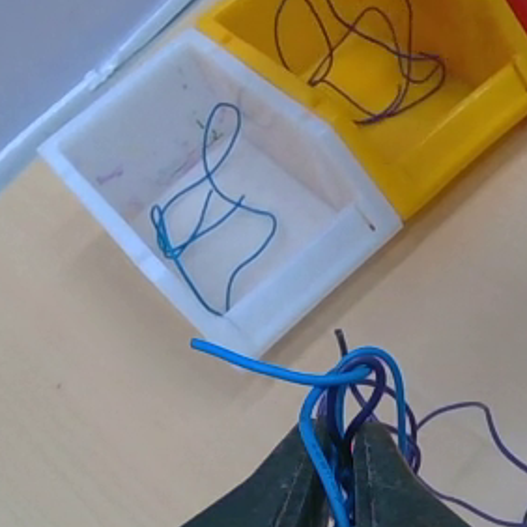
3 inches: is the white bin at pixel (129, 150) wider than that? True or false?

true

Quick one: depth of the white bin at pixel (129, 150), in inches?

17.7 inches, roughly.

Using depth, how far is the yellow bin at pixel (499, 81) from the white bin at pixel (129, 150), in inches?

I'd say 8.9 inches.

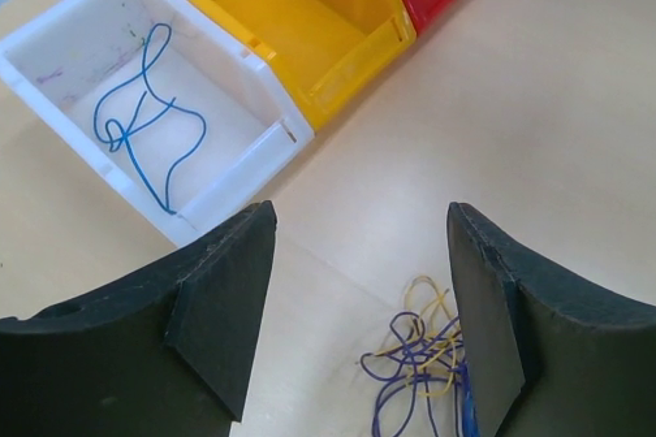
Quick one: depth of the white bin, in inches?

14.4 inches, roughly.

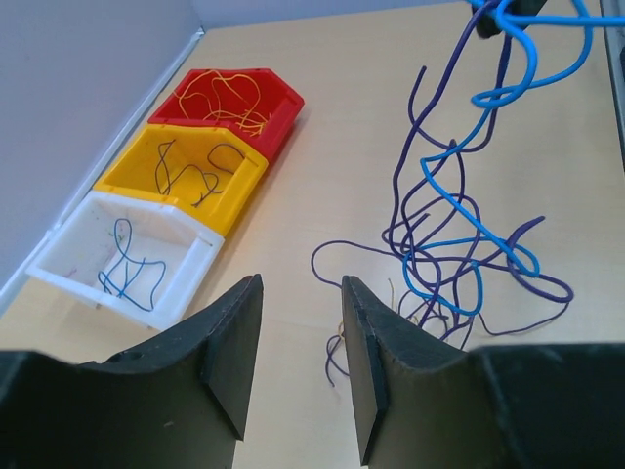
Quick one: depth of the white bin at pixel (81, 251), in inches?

18.1 inches, roughly.

